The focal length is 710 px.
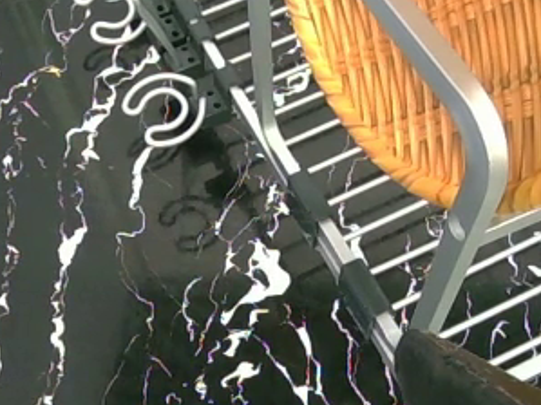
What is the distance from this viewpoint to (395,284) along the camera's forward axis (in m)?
0.421

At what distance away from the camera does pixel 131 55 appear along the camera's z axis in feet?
1.688

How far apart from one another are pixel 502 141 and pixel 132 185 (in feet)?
1.037

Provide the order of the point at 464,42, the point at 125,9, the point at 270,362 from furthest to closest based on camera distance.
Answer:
1. the point at 125,9
2. the point at 270,362
3. the point at 464,42

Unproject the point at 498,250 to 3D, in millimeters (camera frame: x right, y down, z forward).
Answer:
(134, 29, 430)

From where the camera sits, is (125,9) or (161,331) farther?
(125,9)

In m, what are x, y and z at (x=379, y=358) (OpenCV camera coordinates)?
(0.060, 0.088, 0.397)

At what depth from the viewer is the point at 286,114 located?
1.579ft

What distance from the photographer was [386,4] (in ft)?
0.648

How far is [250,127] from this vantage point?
1.312 ft

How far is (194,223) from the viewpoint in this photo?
0.443m

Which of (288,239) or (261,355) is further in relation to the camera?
(288,239)

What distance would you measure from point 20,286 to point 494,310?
282mm

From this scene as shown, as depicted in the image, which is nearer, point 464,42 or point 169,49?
point 464,42

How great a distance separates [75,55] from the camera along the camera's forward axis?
1.693 feet

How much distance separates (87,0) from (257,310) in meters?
0.285

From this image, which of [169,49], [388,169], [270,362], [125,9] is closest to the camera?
[388,169]

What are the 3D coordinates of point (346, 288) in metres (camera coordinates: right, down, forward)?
(0.036, 0.041, 0.339)

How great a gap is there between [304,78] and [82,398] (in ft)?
0.850

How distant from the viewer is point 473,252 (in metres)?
0.216

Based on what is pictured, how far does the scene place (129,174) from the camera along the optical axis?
46.3cm

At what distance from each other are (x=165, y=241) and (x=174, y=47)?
0.124m

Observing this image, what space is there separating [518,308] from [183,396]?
0.197 m
